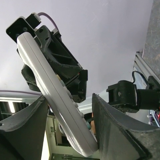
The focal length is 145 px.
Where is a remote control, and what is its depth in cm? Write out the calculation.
Position in the image: (44, 71)
Opposite edges: (47, 100), (66, 88)
Apparent span = √((66 - 47)² + (100 - 88)²) = 22 px
Real span ≈ 2.1 cm
Depth = focal length × real span / apparent span = 145 × 2.1 / 22 = 13.8 cm
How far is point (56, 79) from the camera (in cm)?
12.7
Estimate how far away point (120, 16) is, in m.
0.614
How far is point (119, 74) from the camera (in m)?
0.748
